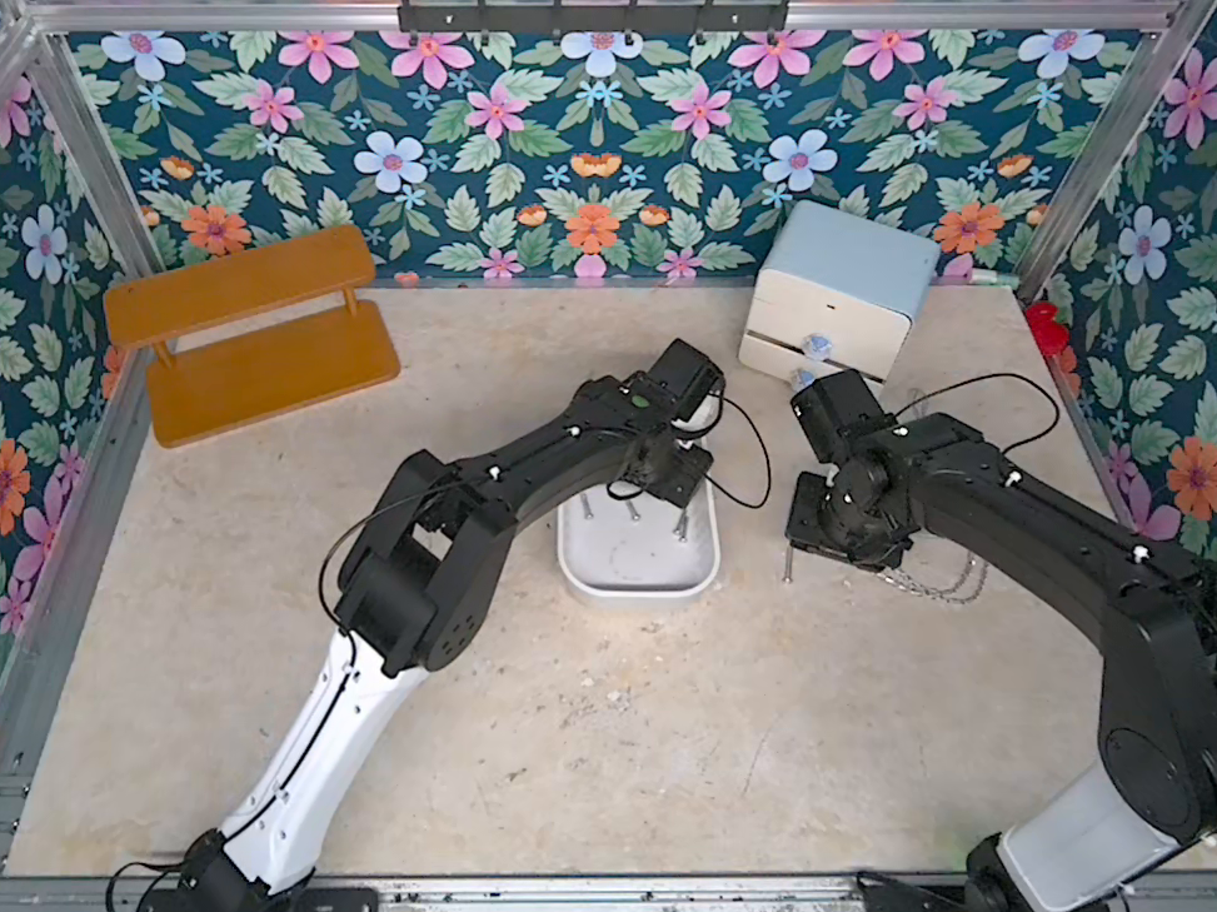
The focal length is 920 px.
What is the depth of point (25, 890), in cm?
78.6
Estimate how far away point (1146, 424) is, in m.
1.042
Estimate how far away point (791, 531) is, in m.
0.826
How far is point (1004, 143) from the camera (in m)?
1.097
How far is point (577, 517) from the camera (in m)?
1.000
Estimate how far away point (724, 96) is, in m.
1.053
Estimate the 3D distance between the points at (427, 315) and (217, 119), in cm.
34.3
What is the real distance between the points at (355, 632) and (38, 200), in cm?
68.3
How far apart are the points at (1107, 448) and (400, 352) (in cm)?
86.8
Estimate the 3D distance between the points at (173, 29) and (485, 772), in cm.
82.4
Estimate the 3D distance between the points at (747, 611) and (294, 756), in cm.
48.5
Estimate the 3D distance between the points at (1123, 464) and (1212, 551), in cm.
15.5
